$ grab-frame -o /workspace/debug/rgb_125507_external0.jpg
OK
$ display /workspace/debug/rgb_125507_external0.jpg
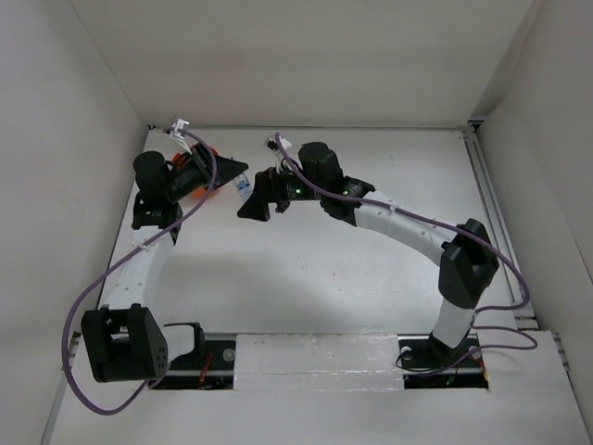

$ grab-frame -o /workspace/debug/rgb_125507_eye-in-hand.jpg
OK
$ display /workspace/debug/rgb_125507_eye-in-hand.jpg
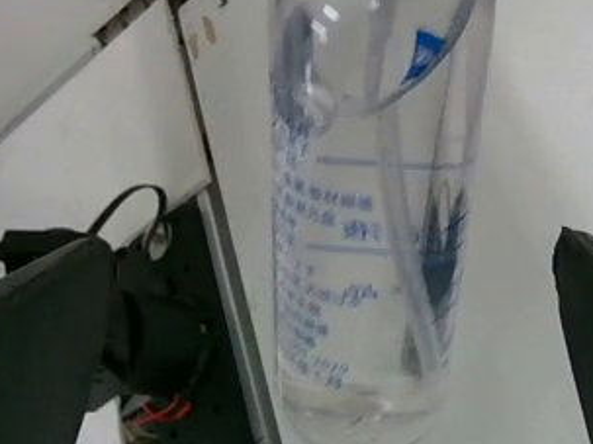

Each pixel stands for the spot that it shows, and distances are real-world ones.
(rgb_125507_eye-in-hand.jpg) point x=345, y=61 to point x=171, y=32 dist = 55.1 centimeters.
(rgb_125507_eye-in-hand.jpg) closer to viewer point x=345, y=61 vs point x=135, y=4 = Point x=345, y=61.
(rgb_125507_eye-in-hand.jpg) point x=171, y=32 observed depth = 62.8 centimeters.
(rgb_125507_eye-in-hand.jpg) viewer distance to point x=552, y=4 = 40.9 centimeters.
